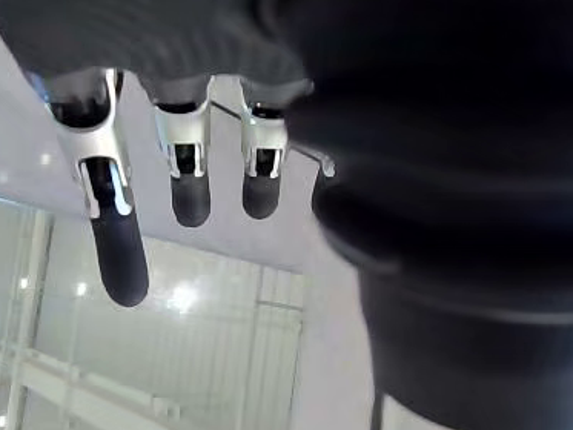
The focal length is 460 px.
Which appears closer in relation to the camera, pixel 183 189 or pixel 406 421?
pixel 406 421

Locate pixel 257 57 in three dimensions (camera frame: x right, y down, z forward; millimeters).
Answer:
(-5, -26, 84)

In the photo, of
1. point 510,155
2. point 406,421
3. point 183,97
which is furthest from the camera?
point 183,97

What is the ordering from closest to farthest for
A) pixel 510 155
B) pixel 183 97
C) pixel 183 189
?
pixel 510 155 → pixel 183 97 → pixel 183 189

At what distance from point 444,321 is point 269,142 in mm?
115

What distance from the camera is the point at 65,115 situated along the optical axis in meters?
0.109

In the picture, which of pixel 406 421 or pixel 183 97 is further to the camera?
pixel 183 97

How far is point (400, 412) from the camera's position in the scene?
94mm

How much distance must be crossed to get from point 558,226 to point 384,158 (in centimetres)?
2.4

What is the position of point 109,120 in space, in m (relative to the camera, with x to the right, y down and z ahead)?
(-0.044, -0.023, 0.117)

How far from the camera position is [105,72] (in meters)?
0.096

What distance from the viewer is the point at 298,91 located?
86mm

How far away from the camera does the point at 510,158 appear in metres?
0.060

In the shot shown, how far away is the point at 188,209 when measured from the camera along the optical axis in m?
0.204

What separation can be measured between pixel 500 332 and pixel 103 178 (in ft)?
0.350

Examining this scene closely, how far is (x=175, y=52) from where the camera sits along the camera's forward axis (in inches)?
3.31

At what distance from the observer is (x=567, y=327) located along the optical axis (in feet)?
0.227

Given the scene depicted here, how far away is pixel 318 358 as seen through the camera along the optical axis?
0.991 metres

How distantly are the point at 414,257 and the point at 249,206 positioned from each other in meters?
0.143

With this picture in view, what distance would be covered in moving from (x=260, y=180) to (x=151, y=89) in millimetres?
60

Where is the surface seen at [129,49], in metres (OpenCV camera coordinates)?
(-0.028, -0.028, 0.084)

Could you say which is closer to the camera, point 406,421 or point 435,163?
point 435,163

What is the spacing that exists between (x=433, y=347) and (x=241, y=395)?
3.323ft
